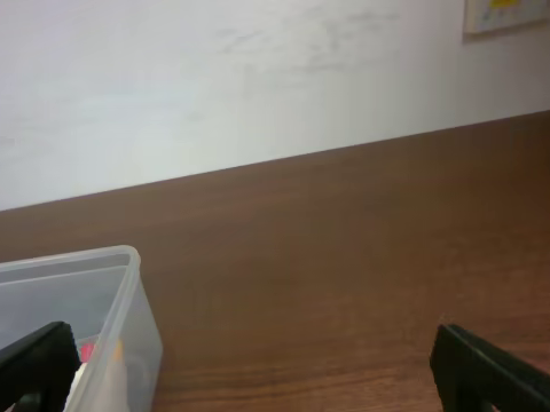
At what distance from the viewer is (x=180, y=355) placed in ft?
1.00

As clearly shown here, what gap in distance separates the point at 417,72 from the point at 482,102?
5.05 inches

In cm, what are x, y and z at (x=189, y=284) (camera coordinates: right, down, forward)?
(-8.9, 8.2, 38.3)

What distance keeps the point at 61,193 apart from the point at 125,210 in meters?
0.17

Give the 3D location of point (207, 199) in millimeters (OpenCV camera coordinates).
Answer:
(-100, -9, 545)

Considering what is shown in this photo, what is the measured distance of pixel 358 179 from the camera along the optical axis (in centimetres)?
53.3

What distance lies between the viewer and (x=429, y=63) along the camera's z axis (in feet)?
1.91

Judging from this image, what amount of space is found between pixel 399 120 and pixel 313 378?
0.47 m

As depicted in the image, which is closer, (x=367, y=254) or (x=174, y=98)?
(x=367, y=254)

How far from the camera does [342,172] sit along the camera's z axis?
0.56 metres

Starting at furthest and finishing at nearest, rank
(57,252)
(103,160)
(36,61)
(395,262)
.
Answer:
(103,160) > (36,61) > (57,252) > (395,262)

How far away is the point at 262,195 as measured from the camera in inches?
21.02

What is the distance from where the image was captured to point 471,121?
639mm

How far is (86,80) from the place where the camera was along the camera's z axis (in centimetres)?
53.9

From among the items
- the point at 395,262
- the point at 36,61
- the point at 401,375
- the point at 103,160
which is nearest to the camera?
the point at 401,375

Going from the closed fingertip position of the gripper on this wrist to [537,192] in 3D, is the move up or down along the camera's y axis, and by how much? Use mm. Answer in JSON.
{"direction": "up", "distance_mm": 49}

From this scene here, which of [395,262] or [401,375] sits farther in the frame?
[395,262]

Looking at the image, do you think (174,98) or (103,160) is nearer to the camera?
(174,98)

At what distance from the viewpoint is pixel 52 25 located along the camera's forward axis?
1.635ft

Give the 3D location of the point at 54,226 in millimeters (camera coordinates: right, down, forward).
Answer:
(-337, 31, 545)

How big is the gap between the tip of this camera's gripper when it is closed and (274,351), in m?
0.22

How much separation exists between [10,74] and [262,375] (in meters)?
0.56

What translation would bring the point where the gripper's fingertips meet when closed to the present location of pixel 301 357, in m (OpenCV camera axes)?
(0.027, 0.083, 0.194)

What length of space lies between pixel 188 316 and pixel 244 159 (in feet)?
1.12

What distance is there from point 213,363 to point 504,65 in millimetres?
611

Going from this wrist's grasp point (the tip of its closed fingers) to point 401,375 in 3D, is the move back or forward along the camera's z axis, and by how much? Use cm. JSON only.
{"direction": "forward", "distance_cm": 17.1}

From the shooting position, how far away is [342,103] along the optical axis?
599 mm
